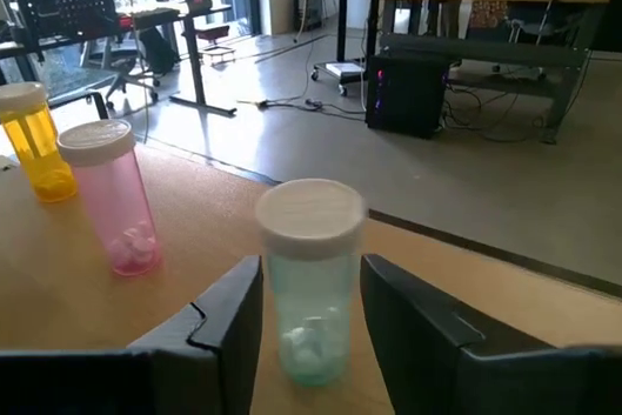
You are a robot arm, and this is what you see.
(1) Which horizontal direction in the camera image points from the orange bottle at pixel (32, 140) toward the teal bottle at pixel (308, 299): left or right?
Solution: right
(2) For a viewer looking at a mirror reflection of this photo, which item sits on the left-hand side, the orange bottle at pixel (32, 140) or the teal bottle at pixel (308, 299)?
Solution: the teal bottle
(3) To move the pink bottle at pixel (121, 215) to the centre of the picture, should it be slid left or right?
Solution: right
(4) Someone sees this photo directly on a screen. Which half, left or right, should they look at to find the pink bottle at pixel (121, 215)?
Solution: left
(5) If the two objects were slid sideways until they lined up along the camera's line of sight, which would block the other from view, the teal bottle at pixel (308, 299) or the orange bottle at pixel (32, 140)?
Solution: the teal bottle
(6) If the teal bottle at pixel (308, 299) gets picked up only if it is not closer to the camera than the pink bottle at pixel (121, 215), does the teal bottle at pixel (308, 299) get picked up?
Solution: no
